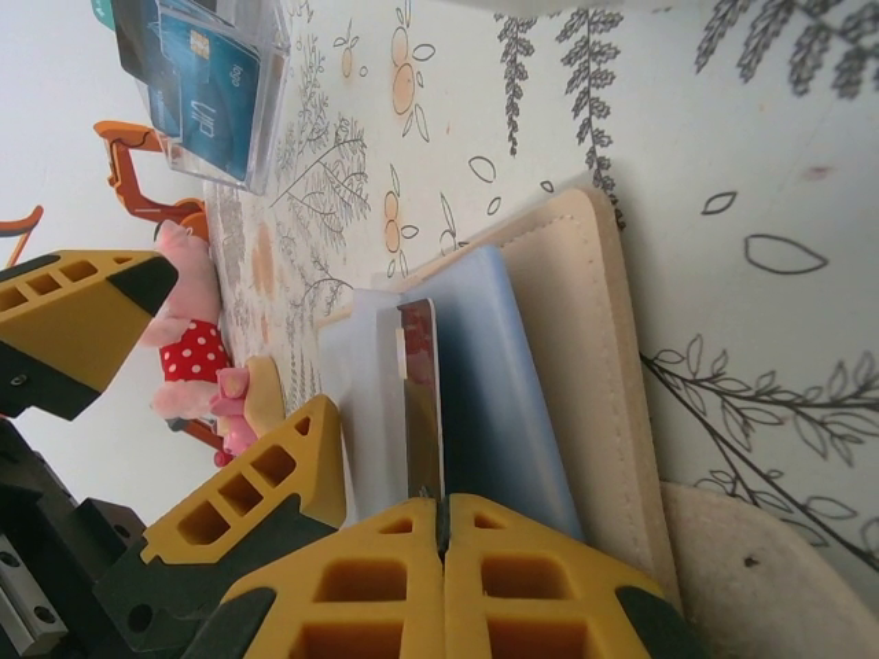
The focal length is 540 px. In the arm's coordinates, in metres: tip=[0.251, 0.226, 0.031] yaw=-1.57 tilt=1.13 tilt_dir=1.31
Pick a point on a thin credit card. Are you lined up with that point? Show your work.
Thin credit card: pixel (422, 398)
Spot straight below the gripper: (535, 499)
Offset right in the image: about -0.013 m
Offset up in the image: about 0.019 m
Image right, in the arm's axes = (cos(yaw), sin(yaw)) = (cos(-1.57), sin(-1.57)) = (0.001, -1.000)
Image up, in the arm's axes = (-sin(yaw), cos(yaw)) = (1.000, 0.001)
Move = offset right * image right + offset up * image up = -0.013 * (0.001, -1.000) + 0.019 * (1.000, 0.001) = (0.019, 0.013) m
Target = tip + move = (0.251, 0.226) + (0.019, 0.013) = (0.270, 0.239) m
Distance to move = sqrt(0.019^2 + 0.013^2) = 0.023 m
Lined up (within 0.02 m)? 0.023 >= 0.02, so no
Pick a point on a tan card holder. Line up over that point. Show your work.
Tan card holder: pixel (585, 343)
Spot straight below the gripper: (535, 499)
Offset right in the image: about 0.014 m
Offset up in the image: about 0.034 m
Image right, in the arm's axes = (cos(yaw), sin(yaw)) = (cos(-1.57), sin(-1.57)) = (0.001, -1.000)
Image up, in the arm's axes = (-sin(yaw), cos(yaw)) = (1.000, 0.001)
Move = offset right * image right + offset up * image up = 0.014 * (0.001, -1.000) + 0.034 * (1.000, 0.001) = (0.034, -0.014) m
Target = tip + move = (0.251, 0.226) + (0.034, -0.014) = (0.285, 0.212) m
Distance to move = sqrt(0.034^2 + (-0.014)^2) = 0.037 m
Already lined up (within 0.02 m)? 0.037 >= 0.02, so no
